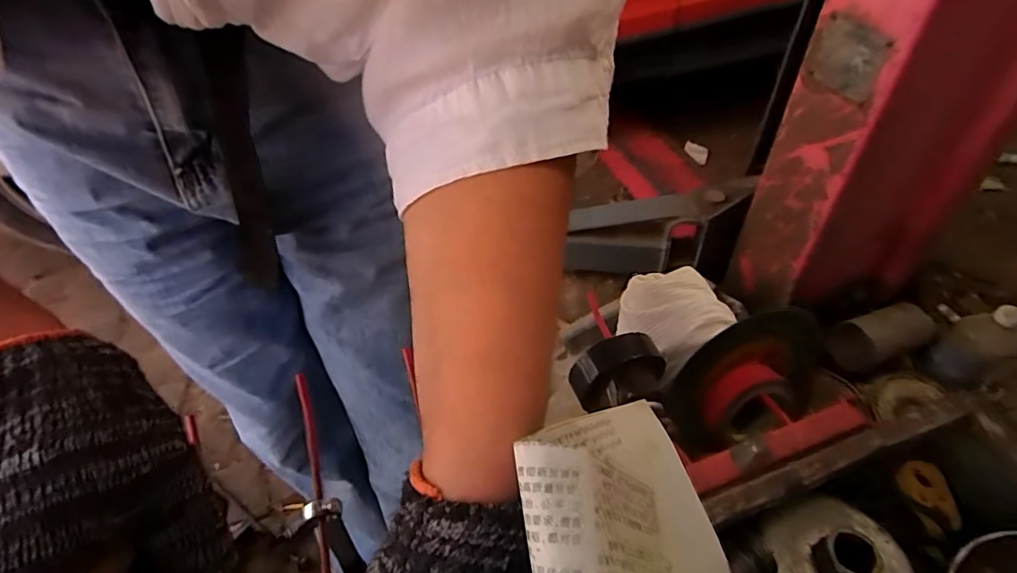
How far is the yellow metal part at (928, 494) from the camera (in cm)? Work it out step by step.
Edges: (906, 461), (954, 531)
Real size ~ 4.5 cm
Size in pixels = sqrt((954 - 906)**2 + (531 - 461)**2) = 85 px
Focal length ~ 550 px
Depth = focal length * real size / size in pixels = 550 * 4.5 / 85 = 29.1 cm
